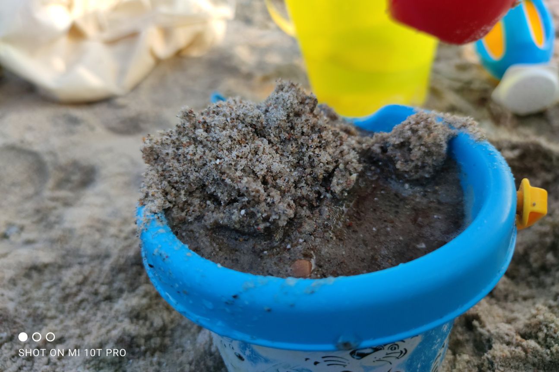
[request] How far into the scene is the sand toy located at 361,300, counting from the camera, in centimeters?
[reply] 24.0
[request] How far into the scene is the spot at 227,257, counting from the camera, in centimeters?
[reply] 28.0
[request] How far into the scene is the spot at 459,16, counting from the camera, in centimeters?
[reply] 31.3
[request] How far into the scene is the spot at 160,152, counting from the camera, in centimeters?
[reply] 30.2
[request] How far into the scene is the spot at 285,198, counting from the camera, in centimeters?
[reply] 29.1
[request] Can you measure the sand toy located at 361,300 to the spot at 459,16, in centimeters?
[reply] 16.5
